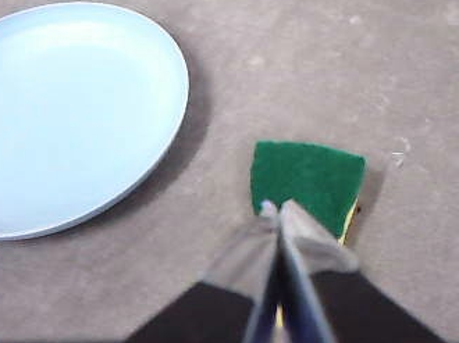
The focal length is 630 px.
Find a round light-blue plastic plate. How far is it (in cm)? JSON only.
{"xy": [39, 118], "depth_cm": 43.9}
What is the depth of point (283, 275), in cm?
11.5
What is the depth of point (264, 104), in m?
0.442
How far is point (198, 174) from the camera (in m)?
0.409
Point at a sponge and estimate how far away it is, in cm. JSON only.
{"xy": [320, 177], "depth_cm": 35.9}
